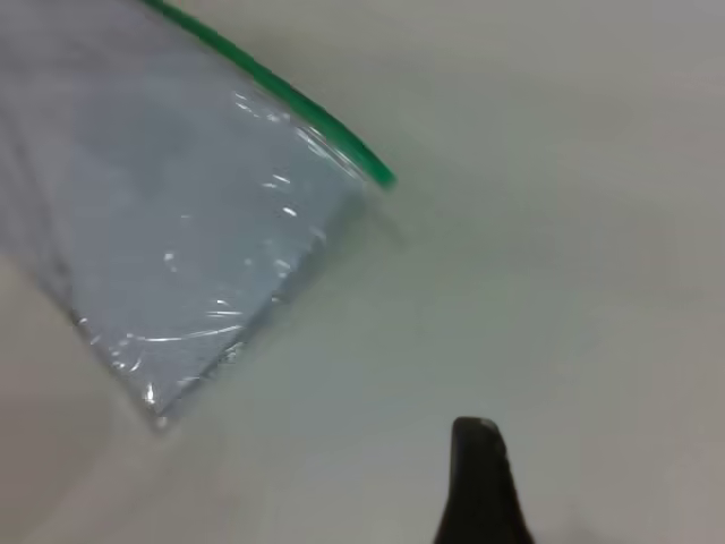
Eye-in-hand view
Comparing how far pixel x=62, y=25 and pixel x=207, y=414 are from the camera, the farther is pixel x=62, y=25.
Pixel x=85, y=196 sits 51.5 cm from the camera.
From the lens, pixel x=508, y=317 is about 45.8 cm away.
